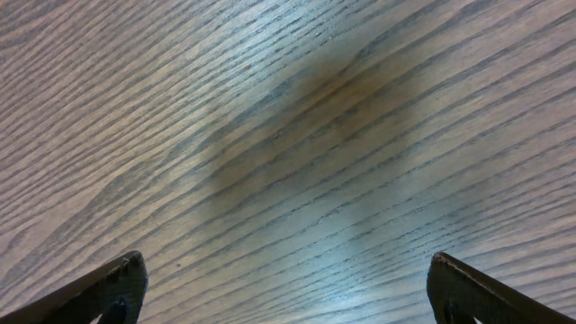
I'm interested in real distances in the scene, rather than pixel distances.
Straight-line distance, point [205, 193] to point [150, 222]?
about 41 millimeters
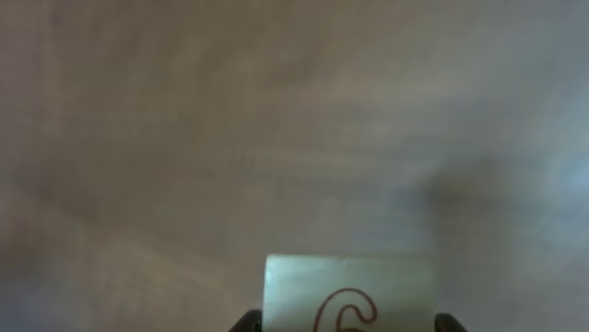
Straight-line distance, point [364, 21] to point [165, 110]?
about 124 millimeters
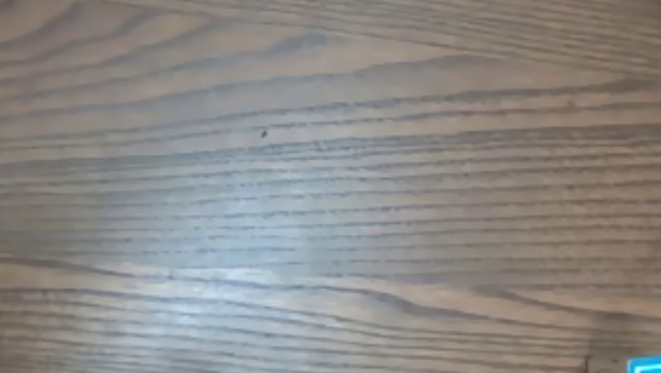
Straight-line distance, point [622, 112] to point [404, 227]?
about 144 millimeters
